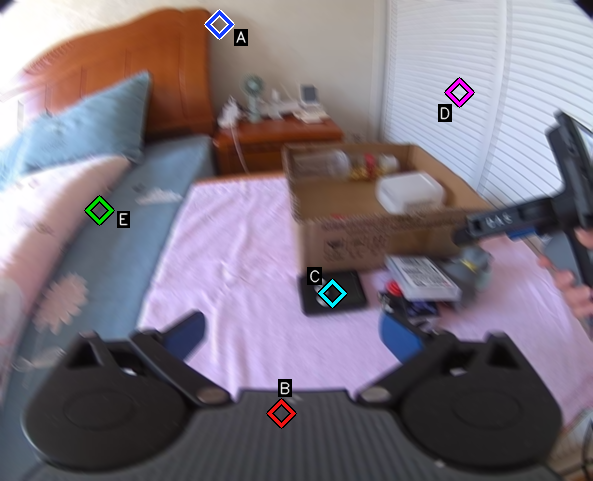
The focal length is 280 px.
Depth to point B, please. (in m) Its depth is about 0.053 meters.
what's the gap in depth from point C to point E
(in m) My estimate is 0.332 meters.
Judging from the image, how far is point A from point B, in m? They're about 1.387 meters apart.
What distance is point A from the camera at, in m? Point A sits about 0.906 meters away.
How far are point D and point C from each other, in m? roughly 0.830 meters
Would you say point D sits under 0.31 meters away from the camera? No.
